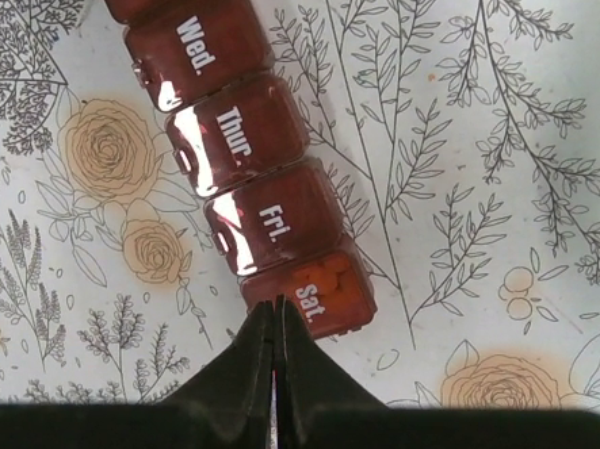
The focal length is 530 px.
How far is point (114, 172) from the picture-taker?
20.1 centimetres

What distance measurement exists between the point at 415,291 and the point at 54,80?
15.3 centimetres

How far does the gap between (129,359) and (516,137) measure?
172 millimetres

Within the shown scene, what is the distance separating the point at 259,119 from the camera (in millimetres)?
159

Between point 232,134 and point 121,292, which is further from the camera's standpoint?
point 121,292

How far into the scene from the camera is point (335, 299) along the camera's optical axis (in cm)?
16.6

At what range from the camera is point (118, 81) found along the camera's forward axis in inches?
7.50

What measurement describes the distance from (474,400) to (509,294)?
0.044m

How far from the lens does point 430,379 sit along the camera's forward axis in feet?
0.641

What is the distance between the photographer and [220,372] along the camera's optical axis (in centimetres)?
9.2

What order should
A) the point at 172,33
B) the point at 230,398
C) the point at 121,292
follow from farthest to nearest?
the point at 121,292 → the point at 172,33 → the point at 230,398

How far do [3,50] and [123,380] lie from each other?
0.141m

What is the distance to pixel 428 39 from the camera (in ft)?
0.543

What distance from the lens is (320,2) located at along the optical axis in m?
0.169

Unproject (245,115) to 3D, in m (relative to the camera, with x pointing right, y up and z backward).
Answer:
(-0.016, 0.032, -0.159)

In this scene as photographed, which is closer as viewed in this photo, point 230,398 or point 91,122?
point 230,398

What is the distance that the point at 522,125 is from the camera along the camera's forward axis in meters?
0.166

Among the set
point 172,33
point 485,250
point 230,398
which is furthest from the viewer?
point 485,250

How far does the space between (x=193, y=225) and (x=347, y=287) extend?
0.221 ft

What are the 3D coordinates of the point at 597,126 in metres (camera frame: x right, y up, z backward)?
(0.089, 0.029, -0.162)

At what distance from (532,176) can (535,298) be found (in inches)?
1.63

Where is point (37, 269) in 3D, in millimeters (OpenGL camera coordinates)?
(-112, -19, -220)

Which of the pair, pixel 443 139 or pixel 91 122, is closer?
pixel 443 139
